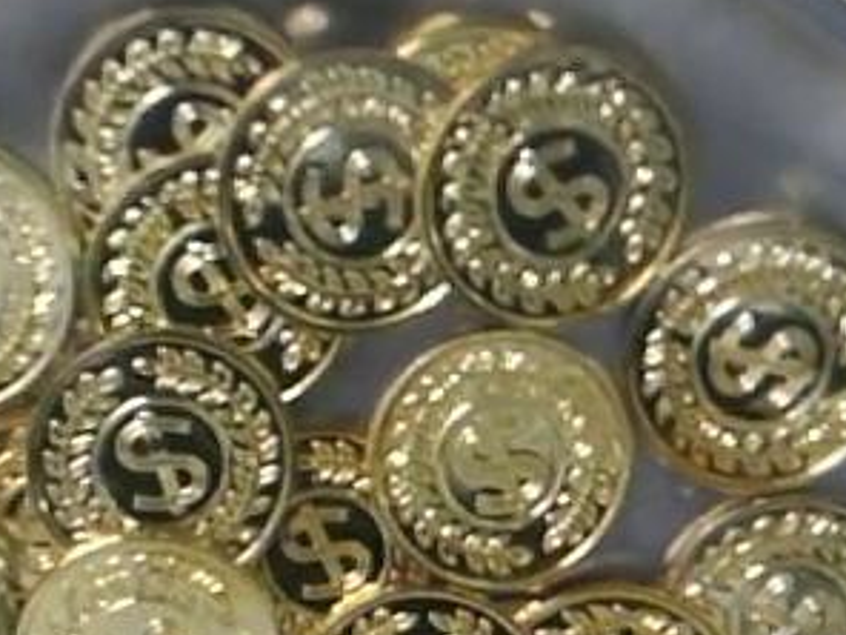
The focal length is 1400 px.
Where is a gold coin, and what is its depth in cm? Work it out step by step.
Pixel: (764, 373)
Endpoints: (713, 481), (813, 228)
Size in the image = sqrt((813 - 713)^2 + (481 - 228)^2) = 272 px
Physical size: about 3.4 cm
Distance = focal length * physical size / size in the image = 1400 * 3.4 / 272 = 17.5 cm
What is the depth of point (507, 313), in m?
0.179
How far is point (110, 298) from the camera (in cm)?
17.7
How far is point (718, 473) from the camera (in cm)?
18.4
